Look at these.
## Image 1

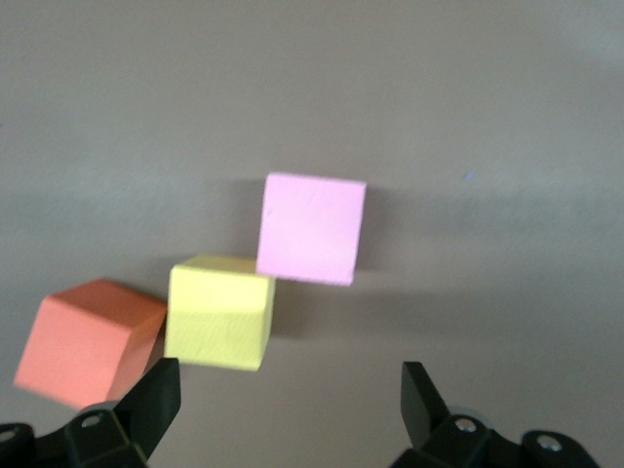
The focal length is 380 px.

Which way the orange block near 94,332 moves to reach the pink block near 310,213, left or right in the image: right.
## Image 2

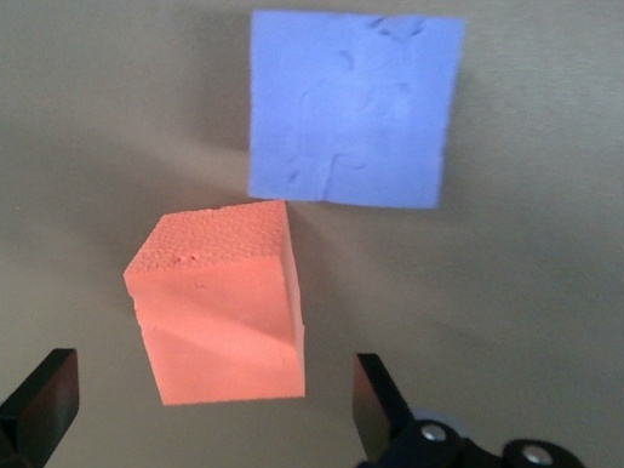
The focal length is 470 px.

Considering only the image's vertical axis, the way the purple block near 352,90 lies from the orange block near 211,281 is up.
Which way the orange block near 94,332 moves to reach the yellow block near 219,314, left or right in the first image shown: right.
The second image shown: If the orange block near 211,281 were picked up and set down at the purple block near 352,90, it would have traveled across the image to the right.
